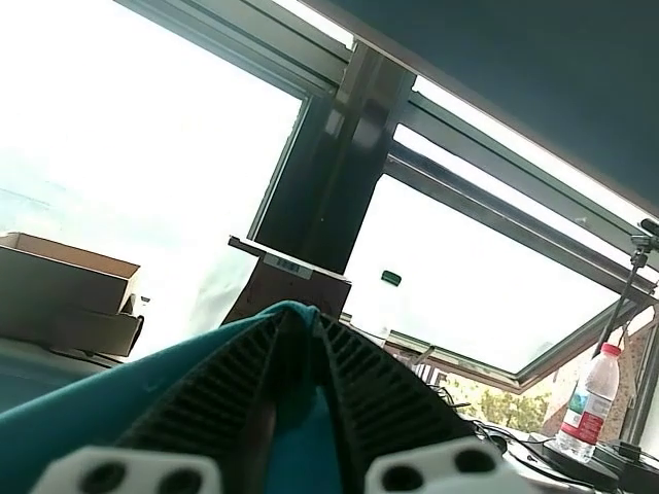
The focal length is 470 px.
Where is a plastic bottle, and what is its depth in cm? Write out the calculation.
Location: (589, 406)
Endpoints: (570, 456), (612, 345)
Size in pixels = sqrt((612 - 570)**2 + (456 - 345)**2) = 119 px
Actual size ~ 21.3 cm
Depth = focal length * actual size / size in pixels = 470 * 21.3 / 119 = 84.1 cm
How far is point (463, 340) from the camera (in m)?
1.227
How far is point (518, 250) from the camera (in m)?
1.189
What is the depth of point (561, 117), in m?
0.652
